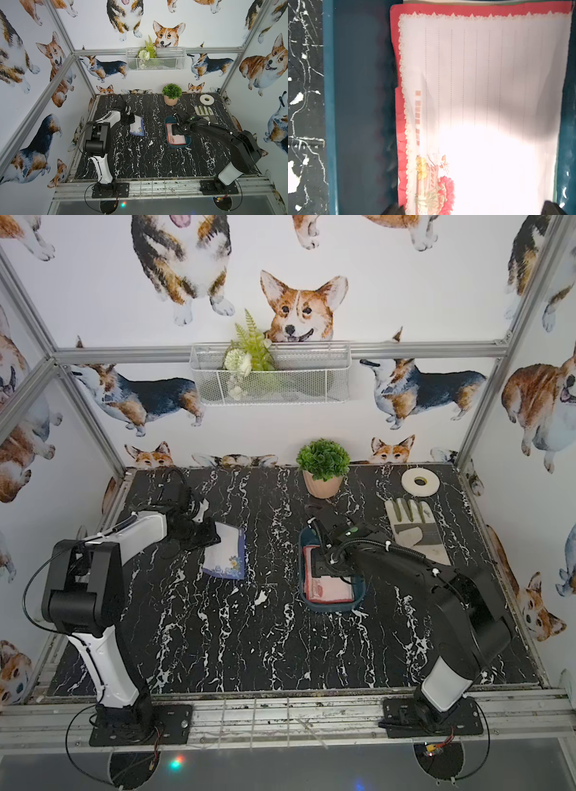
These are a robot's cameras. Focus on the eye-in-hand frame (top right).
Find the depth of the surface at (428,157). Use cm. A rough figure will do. Roughly 16 cm from the viewpoint.
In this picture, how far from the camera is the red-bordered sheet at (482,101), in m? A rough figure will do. About 0.15 m from the camera.
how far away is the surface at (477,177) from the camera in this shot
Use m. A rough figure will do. Somewhere near 0.15 m.
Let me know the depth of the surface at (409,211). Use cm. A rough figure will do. I'd estimate 17 cm.
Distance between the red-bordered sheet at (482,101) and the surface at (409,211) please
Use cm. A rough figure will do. I'd say 10 cm.
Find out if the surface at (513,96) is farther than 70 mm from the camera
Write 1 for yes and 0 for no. 1
